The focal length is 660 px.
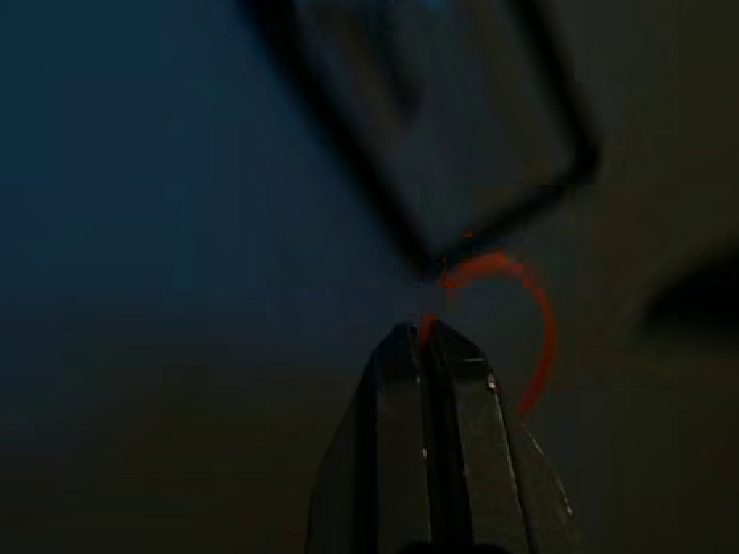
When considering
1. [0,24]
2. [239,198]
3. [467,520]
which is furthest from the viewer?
[239,198]

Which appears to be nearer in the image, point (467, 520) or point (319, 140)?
point (467, 520)

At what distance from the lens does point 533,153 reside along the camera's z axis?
206 mm

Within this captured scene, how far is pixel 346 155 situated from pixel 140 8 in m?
0.059

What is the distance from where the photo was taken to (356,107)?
167mm

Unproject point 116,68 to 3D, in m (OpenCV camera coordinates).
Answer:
(-0.052, -0.043, 0.134)

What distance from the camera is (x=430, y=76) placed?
6.98 inches

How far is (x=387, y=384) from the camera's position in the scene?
8.7 centimetres

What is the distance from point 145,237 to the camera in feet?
0.471

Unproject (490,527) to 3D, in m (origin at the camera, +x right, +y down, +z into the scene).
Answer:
(0.013, 0.026, 0.068)

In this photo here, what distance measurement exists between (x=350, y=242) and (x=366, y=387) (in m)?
0.091

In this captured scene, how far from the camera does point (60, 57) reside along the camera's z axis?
12.8 centimetres

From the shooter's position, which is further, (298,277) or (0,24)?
(298,277)

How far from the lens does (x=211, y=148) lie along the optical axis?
0.148 m

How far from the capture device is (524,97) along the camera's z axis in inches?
7.79

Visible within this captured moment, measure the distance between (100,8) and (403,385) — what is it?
0.326ft

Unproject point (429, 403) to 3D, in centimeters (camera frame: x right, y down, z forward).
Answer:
(0.8, 1.7, 8.9)

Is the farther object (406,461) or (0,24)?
(0,24)

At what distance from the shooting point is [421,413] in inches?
3.25

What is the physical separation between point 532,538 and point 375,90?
12.6 cm

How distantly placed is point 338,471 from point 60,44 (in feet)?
0.333

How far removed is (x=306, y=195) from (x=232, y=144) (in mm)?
23

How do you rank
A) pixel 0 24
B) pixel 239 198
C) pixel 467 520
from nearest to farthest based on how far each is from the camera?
pixel 467 520 → pixel 0 24 → pixel 239 198
